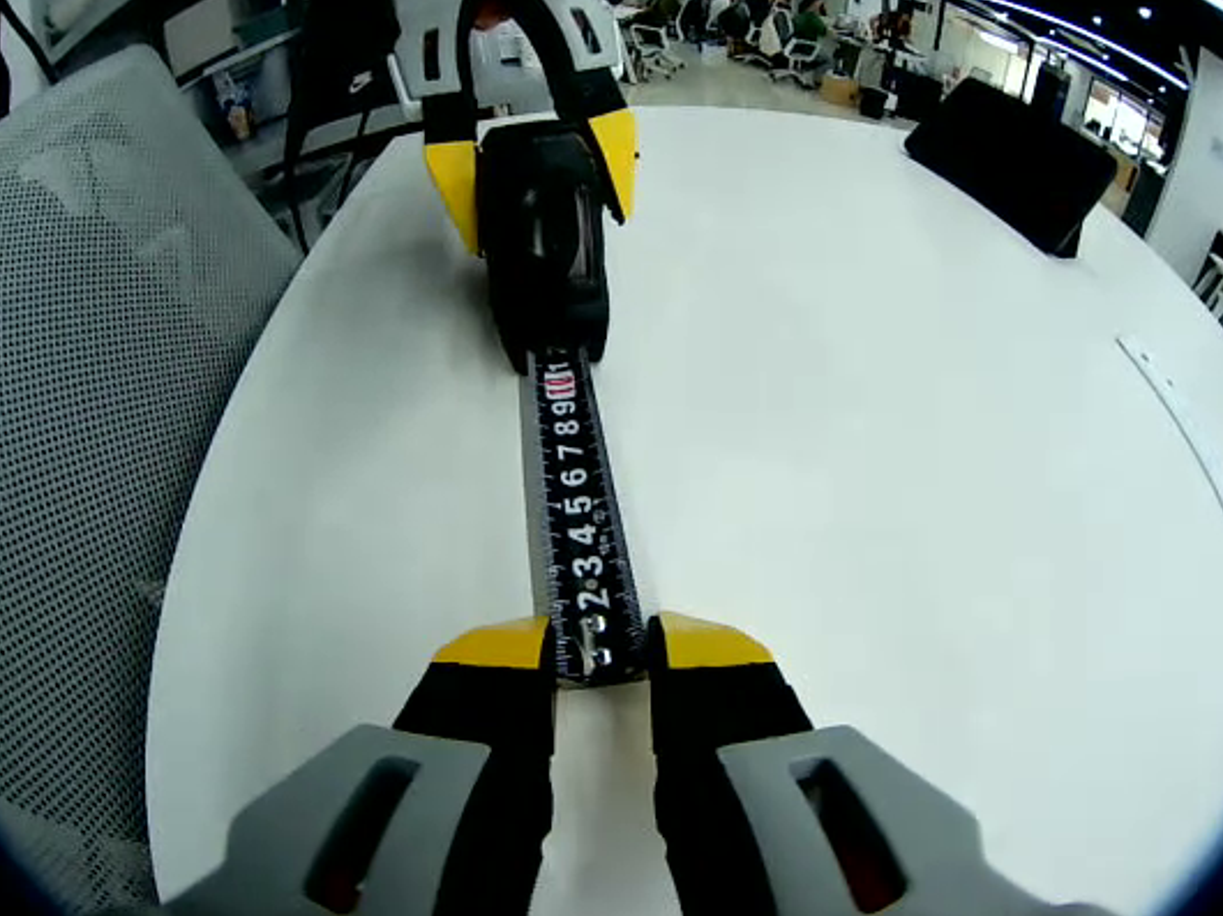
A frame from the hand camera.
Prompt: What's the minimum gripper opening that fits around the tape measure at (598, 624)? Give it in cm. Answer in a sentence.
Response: The tape measure at (598, 624) has a width of 2.4 centimetres.

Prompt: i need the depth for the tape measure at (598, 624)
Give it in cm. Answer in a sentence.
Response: Along the camera's viewing axis, the tape measure at (598, 624) is 11.1 centimetres out.

